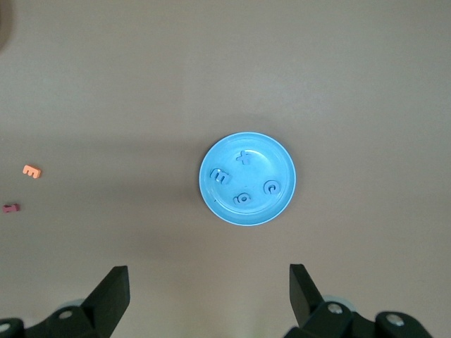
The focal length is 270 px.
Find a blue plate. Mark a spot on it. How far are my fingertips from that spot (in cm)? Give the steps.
Where the fingertips would meet: at (209, 269), depth: about 16.4 cm
Blue plate: at (248, 172), depth: about 57.8 cm
Ahead = object depth - fingertip depth = 57.8 - 16.4 = 41.4 cm
Right of the fingertips: about 5.6 cm
Down from the fingertips: about -5.5 cm
Distance = sqrt(ahead^2 + right^2 + down^2) = sqrt(41.4^2 + 5.6^2 + (-5.5)^2) = 42.1 cm
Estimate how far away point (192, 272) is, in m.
0.628
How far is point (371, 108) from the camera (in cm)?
54.7
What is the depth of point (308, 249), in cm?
60.9
